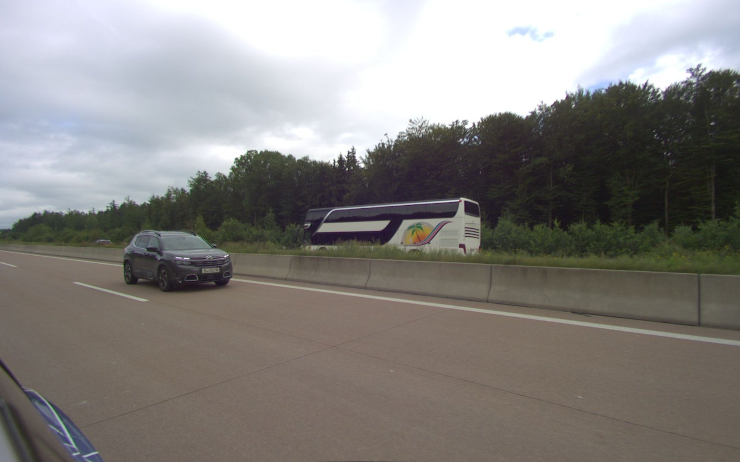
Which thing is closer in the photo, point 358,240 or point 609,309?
point 609,309

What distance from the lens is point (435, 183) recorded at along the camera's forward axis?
72.0 metres

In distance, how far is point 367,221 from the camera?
86.2 feet

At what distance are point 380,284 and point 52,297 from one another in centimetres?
841

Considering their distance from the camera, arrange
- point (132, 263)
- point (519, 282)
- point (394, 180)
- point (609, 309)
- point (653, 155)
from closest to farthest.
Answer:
point (609, 309)
point (519, 282)
point (132, 263)
point (653, 155)
point (394, 180)

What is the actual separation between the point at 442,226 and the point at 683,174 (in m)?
47.5

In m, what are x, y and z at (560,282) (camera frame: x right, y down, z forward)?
(3.87, 1.01, 7.60)

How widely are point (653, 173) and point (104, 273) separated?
215 ft

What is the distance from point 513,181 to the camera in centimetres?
6594

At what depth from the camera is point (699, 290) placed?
6260 millimetres

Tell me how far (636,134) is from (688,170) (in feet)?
26.6

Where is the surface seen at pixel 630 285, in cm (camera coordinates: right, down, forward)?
(476, 96, 687)

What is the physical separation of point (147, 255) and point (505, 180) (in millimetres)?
62262

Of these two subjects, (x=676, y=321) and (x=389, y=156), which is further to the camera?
(x=389, y=156)

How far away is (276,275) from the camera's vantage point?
1325 centimetres

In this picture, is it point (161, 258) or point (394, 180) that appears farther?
point (394, 180)

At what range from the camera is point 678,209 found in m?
54.2

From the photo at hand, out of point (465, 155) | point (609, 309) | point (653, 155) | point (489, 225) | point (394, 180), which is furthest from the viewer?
point (394, 180)

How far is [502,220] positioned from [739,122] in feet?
158

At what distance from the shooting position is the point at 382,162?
79.4m

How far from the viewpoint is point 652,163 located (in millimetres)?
53597

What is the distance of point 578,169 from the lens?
60.5m

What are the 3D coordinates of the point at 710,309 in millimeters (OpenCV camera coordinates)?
(5465, 1228, 6071)
